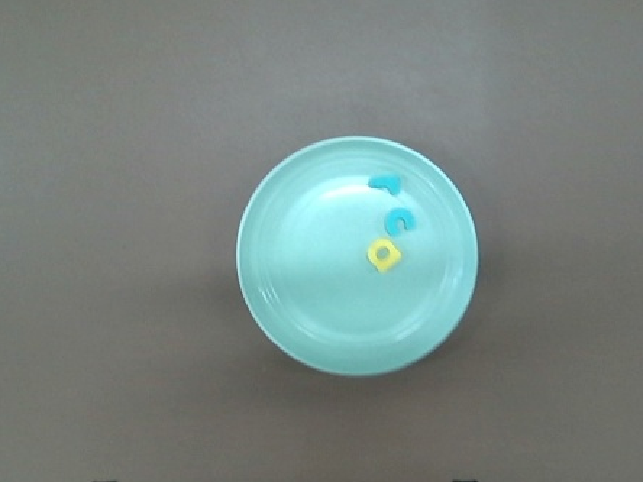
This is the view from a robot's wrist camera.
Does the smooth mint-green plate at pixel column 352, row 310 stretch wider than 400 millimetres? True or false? False.
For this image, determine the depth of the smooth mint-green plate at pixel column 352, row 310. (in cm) 48.4
